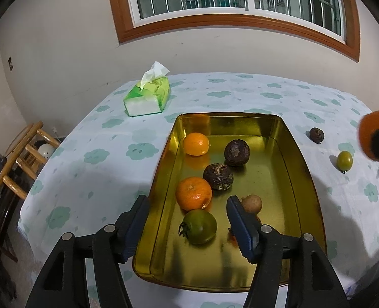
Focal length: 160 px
Could you tell me how far apart the flowered tablecloth located at <98, 163> and the tissue pack located at <149, 97> really are (centimetres)? Digits only.
18.8

I want to know how far the surface at <140, 251> is from the camera. Report lengths in centimetres. Digits only.
11.5

For my depth test, please say which of the surface at <111, 98> and the tissue pack located at <149, 97> is the farther object.
surface at <111, 98>

In this picture, how far from the camera is the surface at <225, 257> (centimetres)? Digits only.
13.5

